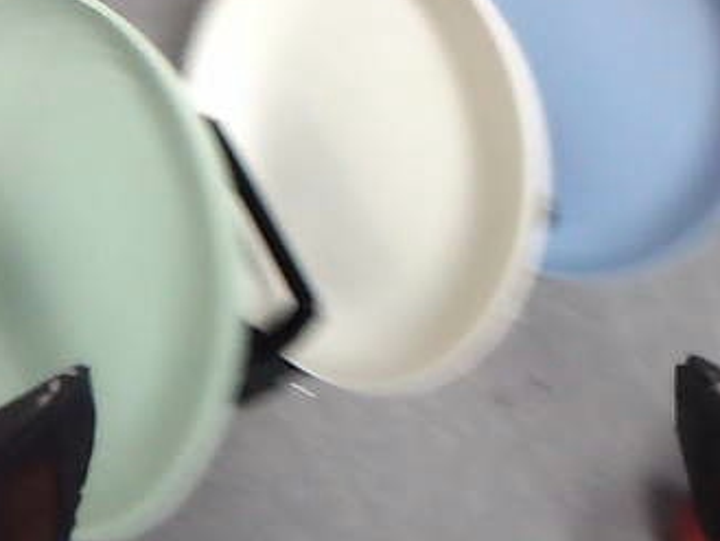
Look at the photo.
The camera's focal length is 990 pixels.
With respect to the blue plate located at column 642, row 18, is the green plate located at column 57, row 180 on the right or the left as seen in the photo? left
which way does the blue plate located at column 642, row 18 move in the image to get to the green plate located at column 57, row 180, up or down? down
Would the fingertips go beyond being level with the green plate located at column 57, row 180 if the gripper moved 5 in the way it points? no
